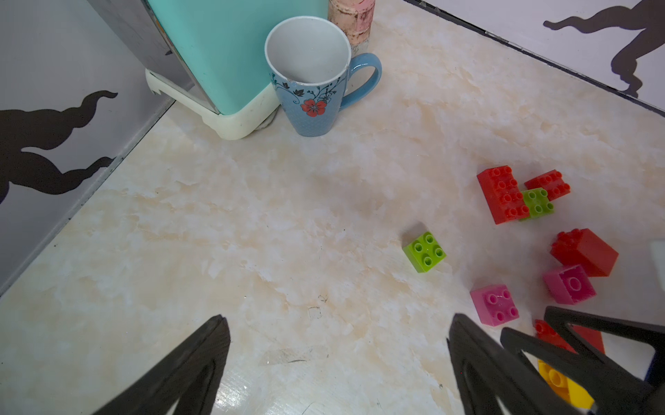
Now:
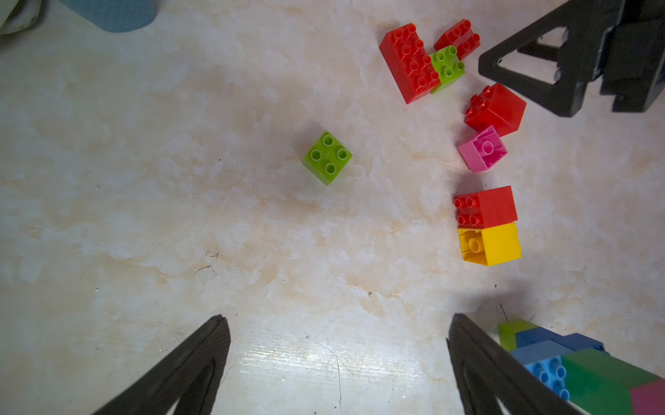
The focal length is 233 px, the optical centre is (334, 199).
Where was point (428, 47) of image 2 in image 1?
[520, 185]
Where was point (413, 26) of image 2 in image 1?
[509, 168]
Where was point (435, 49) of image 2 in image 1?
[527, 188]
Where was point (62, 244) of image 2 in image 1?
[236, 258]
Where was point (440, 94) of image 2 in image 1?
[527, 223]
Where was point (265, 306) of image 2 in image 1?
[350, 358]
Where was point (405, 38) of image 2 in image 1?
[502, 176]
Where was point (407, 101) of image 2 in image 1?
[497, 222]
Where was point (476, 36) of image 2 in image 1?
[566, 186]
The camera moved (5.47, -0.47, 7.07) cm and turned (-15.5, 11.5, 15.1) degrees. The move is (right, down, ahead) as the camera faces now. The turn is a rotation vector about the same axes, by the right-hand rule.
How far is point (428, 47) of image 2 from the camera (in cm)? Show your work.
Same point in image 1: (520, 185)
Lens distortion: small, but non-square pixels can throw off triangulation
Estimated depth ≈ 25.3 cm
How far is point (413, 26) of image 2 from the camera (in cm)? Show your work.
Same point in image 1: (509, 168)
Lens distortion: small, but non-square pixels can throw off triangulation
Estimated depth ≈ 22.5 cm
